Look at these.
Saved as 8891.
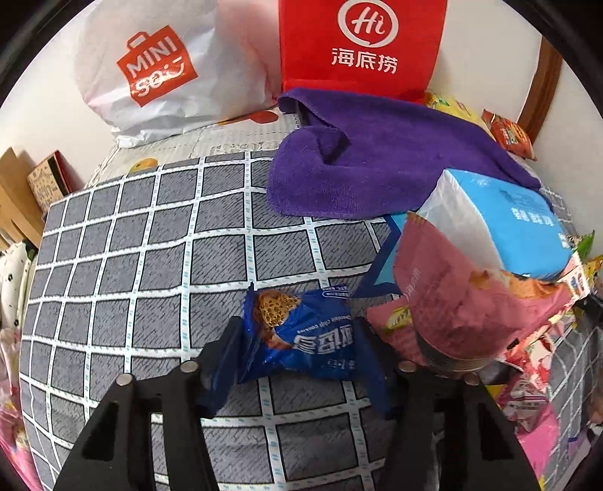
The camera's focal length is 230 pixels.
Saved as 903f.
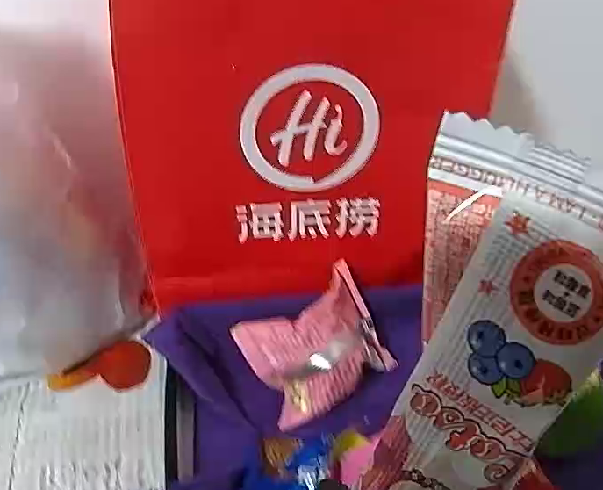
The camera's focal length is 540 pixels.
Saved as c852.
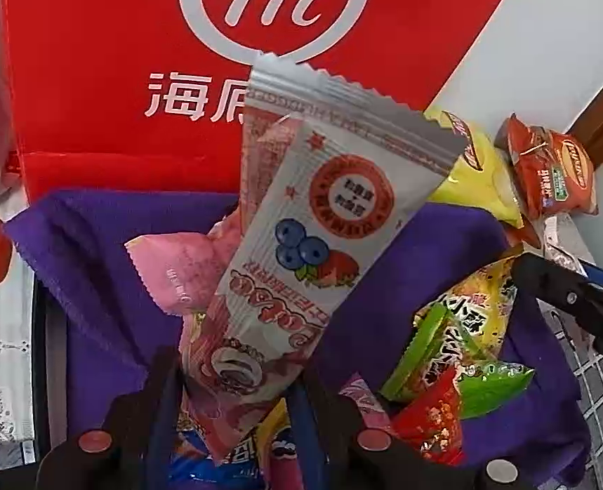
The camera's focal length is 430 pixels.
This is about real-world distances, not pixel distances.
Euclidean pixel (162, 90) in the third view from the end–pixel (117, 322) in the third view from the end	26.1 centimeters
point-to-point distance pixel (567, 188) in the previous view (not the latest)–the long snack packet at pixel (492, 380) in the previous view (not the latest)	2.9 centimeters
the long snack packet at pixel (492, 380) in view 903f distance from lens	7.1 centimeters
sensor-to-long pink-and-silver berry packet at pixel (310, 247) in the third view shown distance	7.6 centimeters
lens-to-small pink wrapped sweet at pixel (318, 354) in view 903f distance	32.1 centimeters
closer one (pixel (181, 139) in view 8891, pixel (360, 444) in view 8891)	Pixel (360, 444) in view 8891
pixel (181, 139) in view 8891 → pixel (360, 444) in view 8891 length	33.8 centimeters
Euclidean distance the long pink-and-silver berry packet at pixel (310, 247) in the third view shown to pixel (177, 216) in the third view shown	16.6 centimeters
